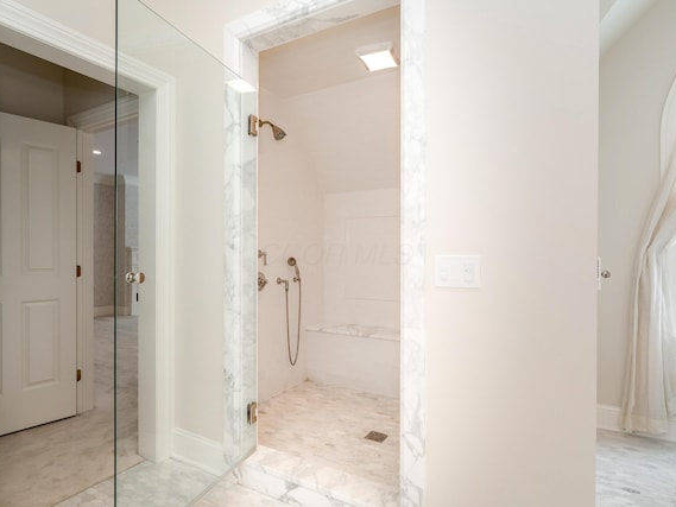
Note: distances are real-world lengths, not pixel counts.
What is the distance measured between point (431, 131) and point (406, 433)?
1.22 meters

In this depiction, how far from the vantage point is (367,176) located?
3.47 meters

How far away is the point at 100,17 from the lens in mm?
1820

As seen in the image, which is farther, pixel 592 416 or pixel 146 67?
pixel 146 67

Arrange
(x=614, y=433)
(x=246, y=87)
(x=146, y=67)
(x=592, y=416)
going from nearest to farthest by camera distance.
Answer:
(x=592, y=416), (x=146, y=67), (x=246, y=87), (x=614, y=433)

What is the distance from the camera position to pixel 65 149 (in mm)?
2884

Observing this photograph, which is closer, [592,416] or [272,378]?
[592,416]

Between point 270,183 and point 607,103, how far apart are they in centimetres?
259

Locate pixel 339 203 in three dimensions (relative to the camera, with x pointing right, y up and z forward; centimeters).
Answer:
(1, 51, 375)

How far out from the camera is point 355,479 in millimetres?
1778

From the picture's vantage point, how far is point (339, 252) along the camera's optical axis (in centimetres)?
378

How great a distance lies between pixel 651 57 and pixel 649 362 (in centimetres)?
204

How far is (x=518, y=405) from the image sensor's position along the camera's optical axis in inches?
52.3

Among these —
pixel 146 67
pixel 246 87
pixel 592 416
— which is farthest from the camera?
pixel 246 87

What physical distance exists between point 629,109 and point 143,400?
345cm

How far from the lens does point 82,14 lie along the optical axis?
176 cm

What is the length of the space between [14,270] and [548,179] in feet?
10.9

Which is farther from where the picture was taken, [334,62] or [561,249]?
[334,62]

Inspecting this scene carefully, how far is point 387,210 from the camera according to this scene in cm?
351

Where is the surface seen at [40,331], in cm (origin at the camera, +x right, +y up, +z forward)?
(-221, -58, 273)

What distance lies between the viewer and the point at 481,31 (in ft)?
4.51

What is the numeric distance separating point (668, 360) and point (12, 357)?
177 inches

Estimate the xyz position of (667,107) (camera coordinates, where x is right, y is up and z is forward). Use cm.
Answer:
(217, 97, 244)
